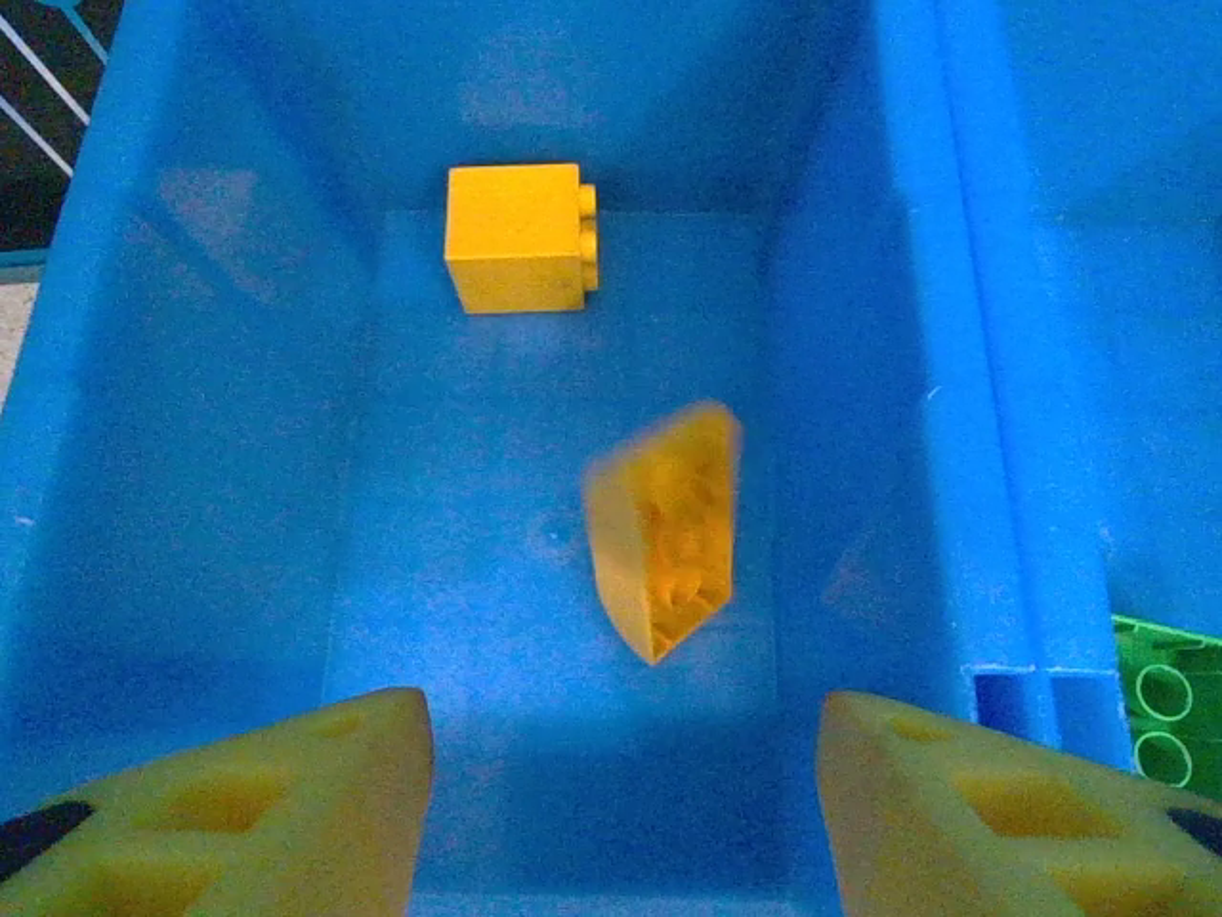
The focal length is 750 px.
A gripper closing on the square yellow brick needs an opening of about 43mm.
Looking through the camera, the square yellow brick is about 212mm away.
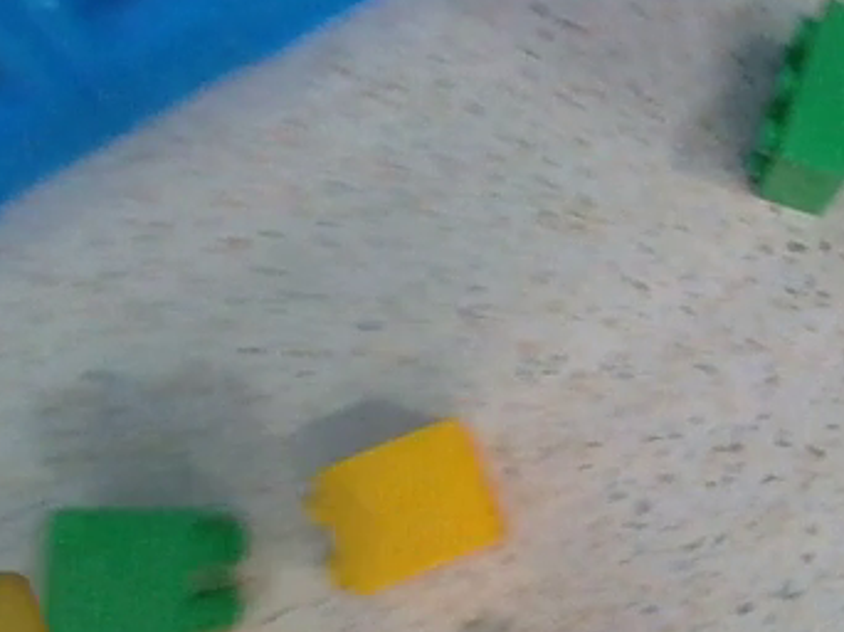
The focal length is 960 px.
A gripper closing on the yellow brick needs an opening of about 40mm.
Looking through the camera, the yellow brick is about 228mm away.
